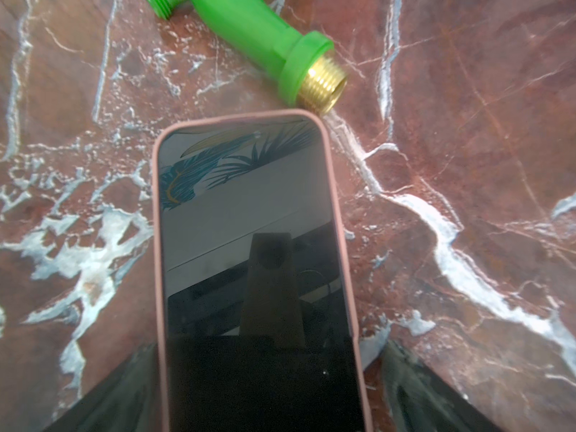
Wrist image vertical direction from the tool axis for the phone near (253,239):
up
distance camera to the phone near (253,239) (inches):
3.9
